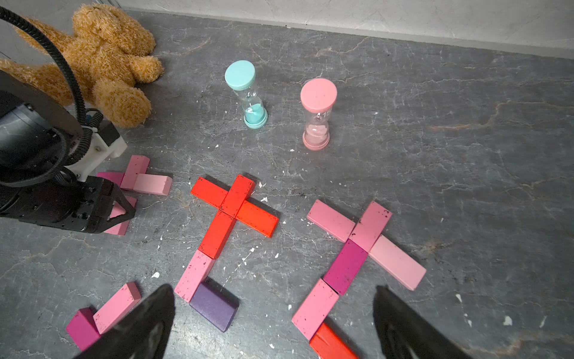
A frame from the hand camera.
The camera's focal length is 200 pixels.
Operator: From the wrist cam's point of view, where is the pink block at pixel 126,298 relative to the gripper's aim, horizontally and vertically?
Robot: 216 mm left; 183 mm down
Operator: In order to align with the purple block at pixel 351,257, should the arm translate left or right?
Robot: right
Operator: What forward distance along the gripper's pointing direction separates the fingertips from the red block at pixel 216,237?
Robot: 165 mm
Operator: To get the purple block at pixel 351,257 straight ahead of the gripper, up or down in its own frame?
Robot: down
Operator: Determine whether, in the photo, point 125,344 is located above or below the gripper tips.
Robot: below
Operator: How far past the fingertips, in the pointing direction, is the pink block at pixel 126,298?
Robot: 123 mm
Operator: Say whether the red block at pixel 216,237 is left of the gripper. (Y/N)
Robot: Y
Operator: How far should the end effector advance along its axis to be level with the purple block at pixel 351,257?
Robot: 127 mm
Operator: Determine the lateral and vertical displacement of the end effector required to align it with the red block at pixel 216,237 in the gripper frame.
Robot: 90 mm left; 114 mm down
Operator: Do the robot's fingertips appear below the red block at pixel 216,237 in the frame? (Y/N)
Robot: Y
